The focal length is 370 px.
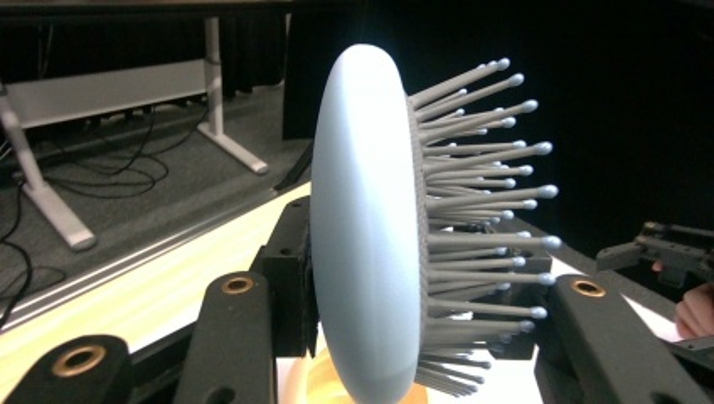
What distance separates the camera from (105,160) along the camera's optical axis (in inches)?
59.82

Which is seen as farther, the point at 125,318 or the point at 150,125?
the point at 150,125

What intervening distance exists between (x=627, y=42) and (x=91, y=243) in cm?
157.2

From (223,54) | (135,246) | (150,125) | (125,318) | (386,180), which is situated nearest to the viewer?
(386,180)

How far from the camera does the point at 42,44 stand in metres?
1.220

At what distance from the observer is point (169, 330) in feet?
1.098

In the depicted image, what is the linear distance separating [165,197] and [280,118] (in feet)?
2.865

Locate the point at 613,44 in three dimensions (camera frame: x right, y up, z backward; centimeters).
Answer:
(56.4, 34.7, -79.7)

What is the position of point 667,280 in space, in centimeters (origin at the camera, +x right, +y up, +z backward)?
(29.0, -7.3, -33.9)

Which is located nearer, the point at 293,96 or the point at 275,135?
the point at 293,96

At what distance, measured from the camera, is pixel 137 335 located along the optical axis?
13.03 inches

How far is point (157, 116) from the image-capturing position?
1.862 m

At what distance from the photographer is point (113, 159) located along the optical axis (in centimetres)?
154.3

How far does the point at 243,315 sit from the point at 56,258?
1.413 m

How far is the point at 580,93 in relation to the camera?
795 millimetres

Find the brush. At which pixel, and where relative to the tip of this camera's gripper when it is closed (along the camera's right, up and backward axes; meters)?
(366,228), offset (-0.008, 0.003, 0.054)

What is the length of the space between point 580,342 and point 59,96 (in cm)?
162.1

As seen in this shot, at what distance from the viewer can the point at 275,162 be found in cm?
175.0
